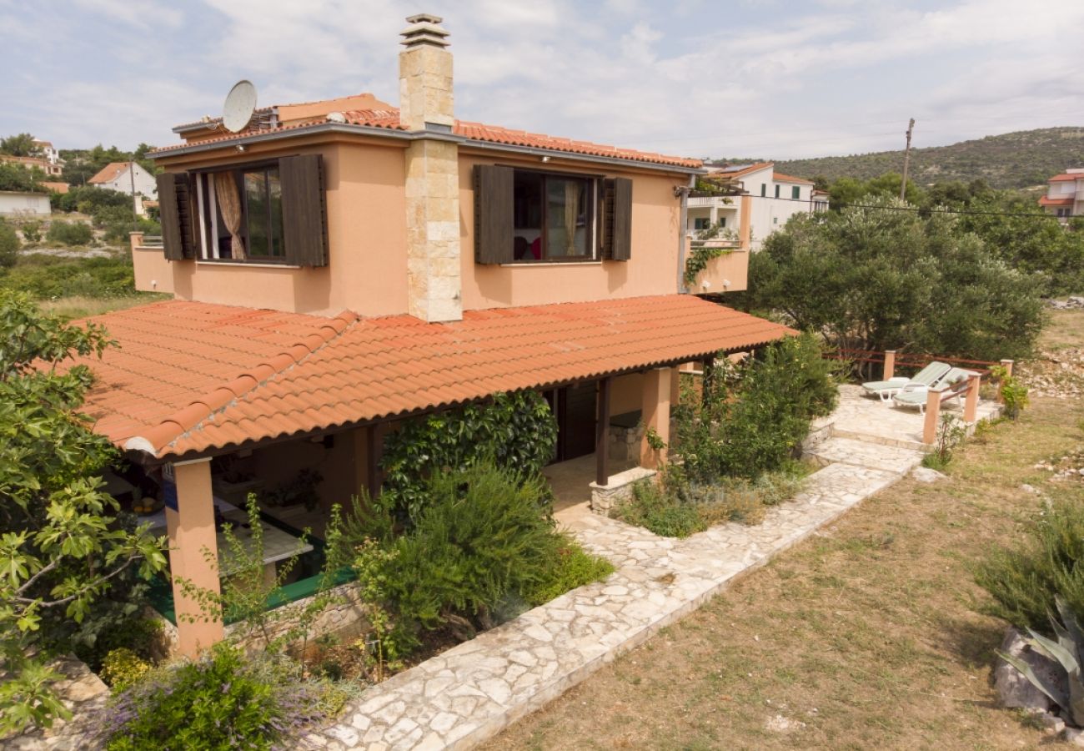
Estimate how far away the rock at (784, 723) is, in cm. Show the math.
Edge pixels: (765, 723), (804, 725)
Physical size ~ 37.1 cm
Size in pixels = sqrt((804 - 765)**2 + (725 - 723)**2) = 39 px
Focal length ~ 700 px
Distance = focal length * physical size / size in pixels = 700 * 37.1 / 39 = 665.9 cm
